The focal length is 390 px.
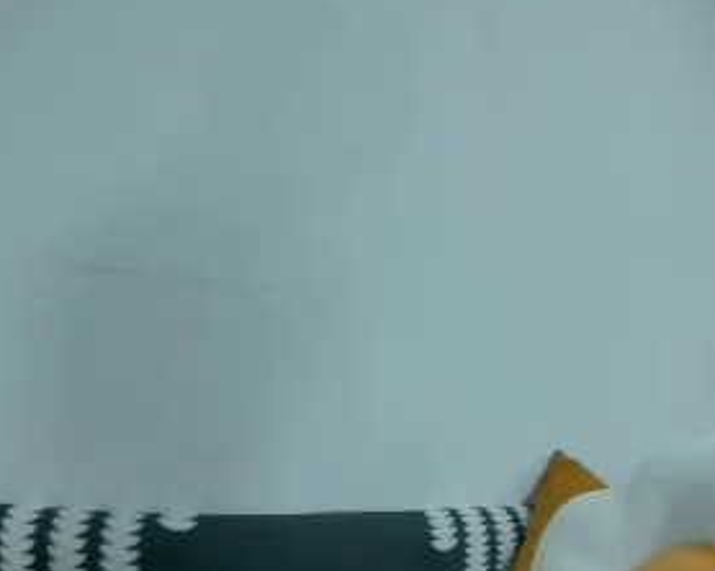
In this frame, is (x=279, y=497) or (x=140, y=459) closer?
(x=140, y=459)

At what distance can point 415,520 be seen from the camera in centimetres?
50.1

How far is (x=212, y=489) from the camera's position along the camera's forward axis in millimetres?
442

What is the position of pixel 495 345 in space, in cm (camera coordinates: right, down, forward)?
(21.2, 8.7, 57.6)

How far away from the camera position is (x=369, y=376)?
51.2cm

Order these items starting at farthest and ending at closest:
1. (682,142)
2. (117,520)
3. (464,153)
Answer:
(682,142) > (464,153) > (117,520)

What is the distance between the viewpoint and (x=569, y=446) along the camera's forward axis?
63.9cm

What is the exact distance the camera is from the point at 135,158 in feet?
1.408

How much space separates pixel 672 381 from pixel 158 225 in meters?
1.057

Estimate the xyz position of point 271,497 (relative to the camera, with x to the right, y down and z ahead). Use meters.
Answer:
(-0.125, 0.273, 0.465)

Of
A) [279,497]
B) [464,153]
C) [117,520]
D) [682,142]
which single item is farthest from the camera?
[682,142]

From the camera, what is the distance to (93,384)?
41.0 centimetres

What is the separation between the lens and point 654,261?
701 mm

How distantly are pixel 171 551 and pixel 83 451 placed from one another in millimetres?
159

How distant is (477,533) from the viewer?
514 millimetres

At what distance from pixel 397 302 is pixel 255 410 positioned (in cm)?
22.9

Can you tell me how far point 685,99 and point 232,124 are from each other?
94.4 cm

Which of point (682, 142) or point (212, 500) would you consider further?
point (682, 142)

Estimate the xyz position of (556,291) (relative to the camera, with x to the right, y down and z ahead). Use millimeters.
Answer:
(331, -4, 614)

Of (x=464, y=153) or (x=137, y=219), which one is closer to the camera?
(x=137, y=219)

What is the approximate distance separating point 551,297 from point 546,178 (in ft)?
0.634

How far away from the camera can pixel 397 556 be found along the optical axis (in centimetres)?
45.8

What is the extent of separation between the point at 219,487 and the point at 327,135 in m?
0.455
